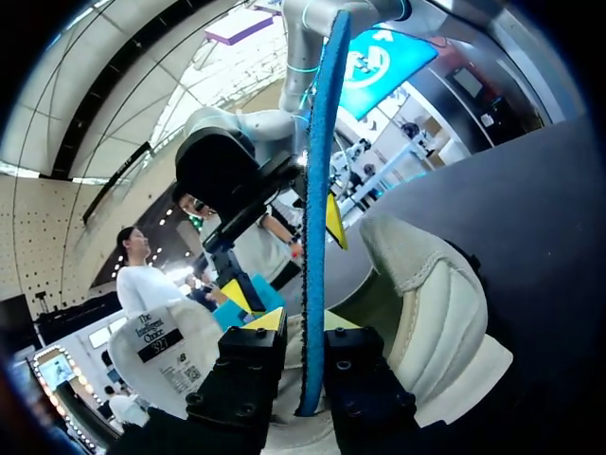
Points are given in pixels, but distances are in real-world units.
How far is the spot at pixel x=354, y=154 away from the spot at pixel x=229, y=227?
302.5 centimeters

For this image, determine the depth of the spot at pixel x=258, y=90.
528.1 centimeters

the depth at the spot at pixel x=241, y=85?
491.4 centimeters

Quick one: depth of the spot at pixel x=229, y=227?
19.6 centimeters

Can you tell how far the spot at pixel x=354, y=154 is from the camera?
283.1 centimeters

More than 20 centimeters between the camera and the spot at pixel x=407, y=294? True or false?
false

